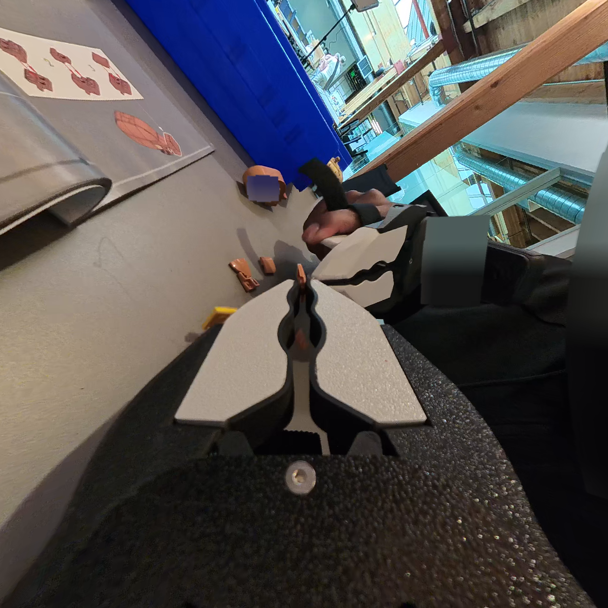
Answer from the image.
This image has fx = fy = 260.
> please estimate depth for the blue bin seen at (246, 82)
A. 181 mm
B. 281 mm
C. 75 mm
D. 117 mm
B. 281 mm
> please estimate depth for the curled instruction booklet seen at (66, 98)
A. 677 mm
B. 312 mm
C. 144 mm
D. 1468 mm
C. 144 mm
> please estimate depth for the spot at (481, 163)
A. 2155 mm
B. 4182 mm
B. 4182 mm
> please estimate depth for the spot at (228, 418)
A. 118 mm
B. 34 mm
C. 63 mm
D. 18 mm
C. 63 mm
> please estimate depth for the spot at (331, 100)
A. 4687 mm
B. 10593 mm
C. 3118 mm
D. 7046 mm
A. 4687 mm
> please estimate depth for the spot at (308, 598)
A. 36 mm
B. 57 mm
A. 36 mm
